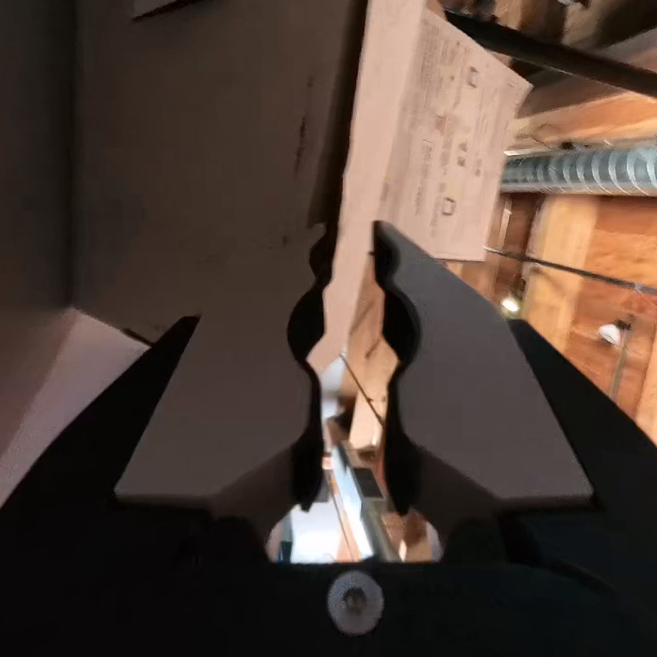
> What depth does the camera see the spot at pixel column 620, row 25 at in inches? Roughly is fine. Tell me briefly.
The camera is 123 inches from the spot at pixel column 620, row 25.
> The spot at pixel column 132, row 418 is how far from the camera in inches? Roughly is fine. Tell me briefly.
It's roughly 3 inches from the lens.
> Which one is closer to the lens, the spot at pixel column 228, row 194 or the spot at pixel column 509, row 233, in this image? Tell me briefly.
The spot at pixel column 228, row 194.
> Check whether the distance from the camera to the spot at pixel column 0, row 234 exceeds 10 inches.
Nope
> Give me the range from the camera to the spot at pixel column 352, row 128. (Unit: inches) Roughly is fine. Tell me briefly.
Close to 5 inches.
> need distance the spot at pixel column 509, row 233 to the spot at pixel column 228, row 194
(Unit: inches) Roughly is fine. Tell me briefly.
The distance is about 192 inches.
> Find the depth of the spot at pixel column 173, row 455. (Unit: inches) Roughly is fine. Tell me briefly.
About 3 inches.
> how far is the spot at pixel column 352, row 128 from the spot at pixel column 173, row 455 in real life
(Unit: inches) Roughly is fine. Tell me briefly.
That's roughly 4 inches.
